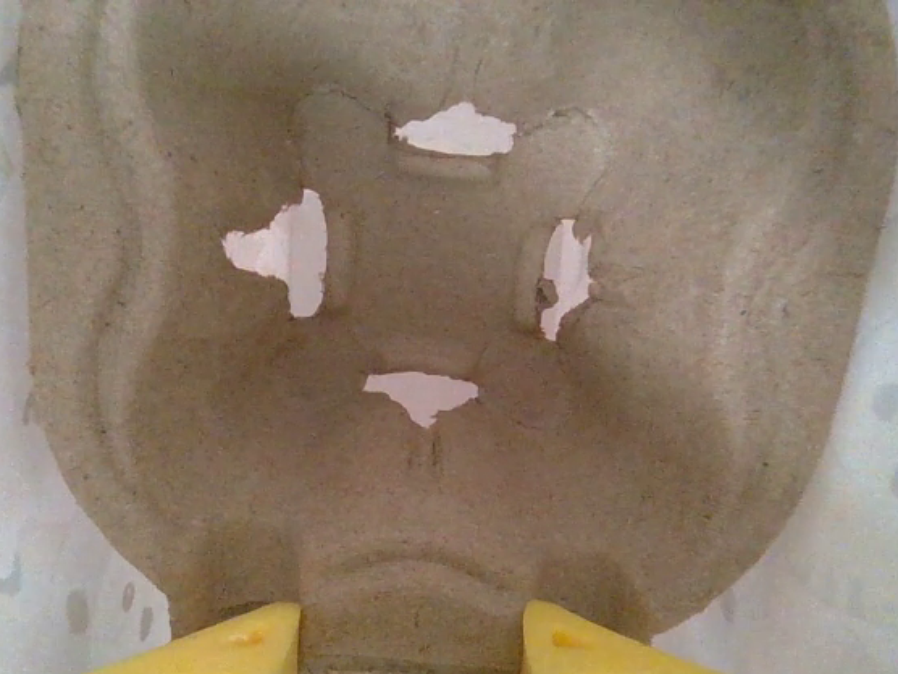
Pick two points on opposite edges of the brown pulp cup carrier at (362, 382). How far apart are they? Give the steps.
Physical span ≈ 10.2 cm
Edges: (36, 382), (842, 382)
Apparent span = 842 − 36 = 806 px
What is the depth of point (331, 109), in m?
0.097
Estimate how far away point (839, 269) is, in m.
0.077
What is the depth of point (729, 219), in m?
0.083
